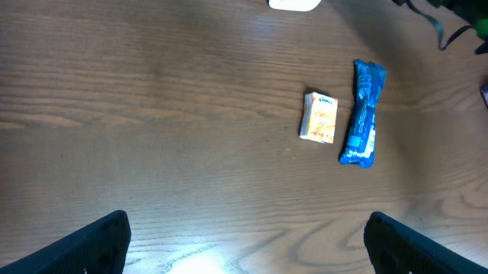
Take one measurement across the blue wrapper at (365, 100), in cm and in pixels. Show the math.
Physical span ≈ 18.8 cm
Opposite edges: (356, 163), (371, 63)
Apparent span = √((371 - 356)² + (163 - 63)²) = 101 px
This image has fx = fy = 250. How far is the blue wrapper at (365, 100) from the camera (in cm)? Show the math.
Depth = focal length · physical span / apparent span = 250 · 18.8 / 101 = 46.5 cm
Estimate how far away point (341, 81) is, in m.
0.450
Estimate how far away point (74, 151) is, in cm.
31.2
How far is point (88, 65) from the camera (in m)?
0.323
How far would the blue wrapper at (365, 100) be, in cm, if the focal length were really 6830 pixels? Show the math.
Depth = focal length · physical span / apparent span = 6830 · 18.8 / 101 = 1271.3 cm
